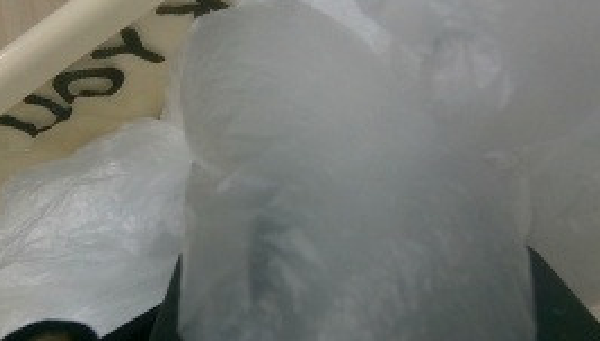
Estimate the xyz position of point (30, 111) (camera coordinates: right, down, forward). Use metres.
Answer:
(-0.069, -0.015, 0.122)

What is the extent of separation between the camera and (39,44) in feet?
0.360

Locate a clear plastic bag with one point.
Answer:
(348, 245)

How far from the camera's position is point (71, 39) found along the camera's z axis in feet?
0.363

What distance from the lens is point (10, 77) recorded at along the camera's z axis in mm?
112

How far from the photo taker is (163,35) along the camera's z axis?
107 millimetres

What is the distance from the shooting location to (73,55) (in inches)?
4.49

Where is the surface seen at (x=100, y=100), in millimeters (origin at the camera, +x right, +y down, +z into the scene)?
(-54, -19, 130)

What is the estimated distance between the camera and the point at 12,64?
11.1 cm

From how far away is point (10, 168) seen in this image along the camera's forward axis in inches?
5.09

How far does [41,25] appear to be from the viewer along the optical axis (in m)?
0.110
